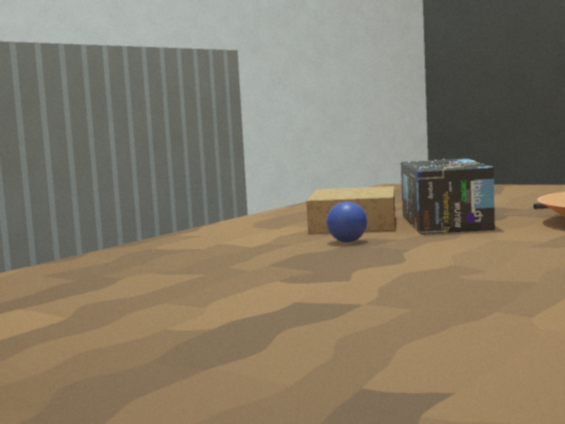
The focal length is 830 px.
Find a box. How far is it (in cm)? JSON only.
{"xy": [448, 195], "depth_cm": 83.5}
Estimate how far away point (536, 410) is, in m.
0.360
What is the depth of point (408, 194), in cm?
91.1
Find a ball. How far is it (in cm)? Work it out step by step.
Location: (347, 222)
Opposite edges: (327, 222), (366, 222)
Apparent size = 366 - 327 = 39 px
Actual size: about 3.8 cm
Depth = focal length * actual size / apparent size = 830 * 3.8 / 39 = 80.9 cm
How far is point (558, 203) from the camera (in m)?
0.892
